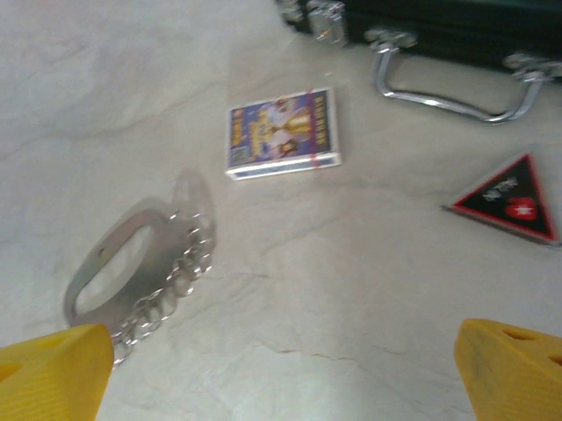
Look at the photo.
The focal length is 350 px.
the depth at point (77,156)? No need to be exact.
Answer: Roughly 35 centimetres.
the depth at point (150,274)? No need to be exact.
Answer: Roughly 28 centimetres.
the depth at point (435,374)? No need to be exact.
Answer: Roughly 21 centimetres.
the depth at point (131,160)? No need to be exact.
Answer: Roughly 33 centimetres.
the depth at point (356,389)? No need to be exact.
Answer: Roughly 22 centimetres.
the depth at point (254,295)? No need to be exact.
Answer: Roughly 25 centimetres.
